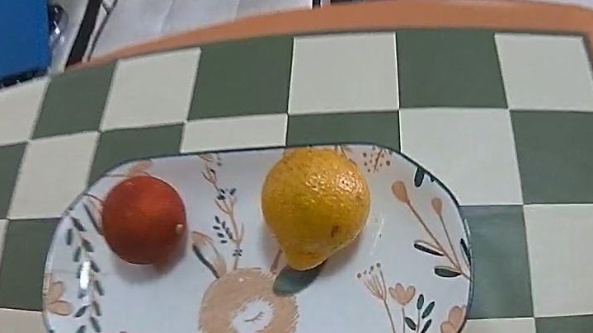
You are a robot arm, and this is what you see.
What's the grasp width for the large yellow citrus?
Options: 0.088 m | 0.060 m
0.060 m
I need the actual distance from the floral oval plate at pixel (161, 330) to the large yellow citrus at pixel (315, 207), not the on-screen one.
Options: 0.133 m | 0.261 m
0.133 m
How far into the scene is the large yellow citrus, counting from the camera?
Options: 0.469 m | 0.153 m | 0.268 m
0.268 m
